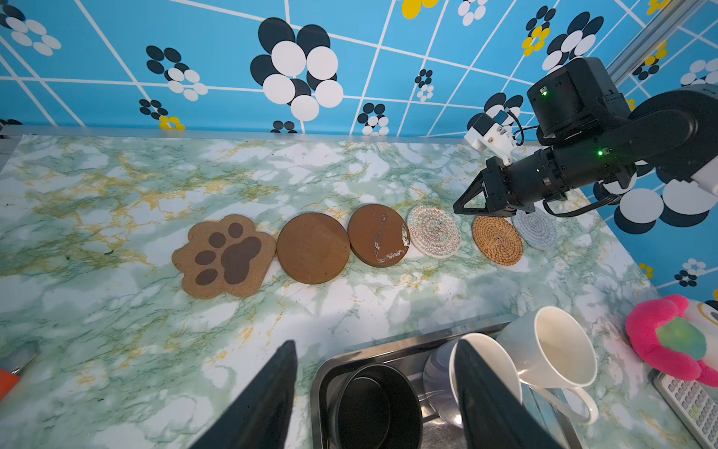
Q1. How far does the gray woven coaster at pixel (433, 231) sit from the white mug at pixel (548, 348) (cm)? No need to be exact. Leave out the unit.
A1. 23

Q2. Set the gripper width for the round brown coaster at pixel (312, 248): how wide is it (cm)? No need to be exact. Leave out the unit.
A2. 11

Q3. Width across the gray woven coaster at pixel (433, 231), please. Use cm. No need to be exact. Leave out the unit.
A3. 11

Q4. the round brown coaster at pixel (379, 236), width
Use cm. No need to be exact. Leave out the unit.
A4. 11

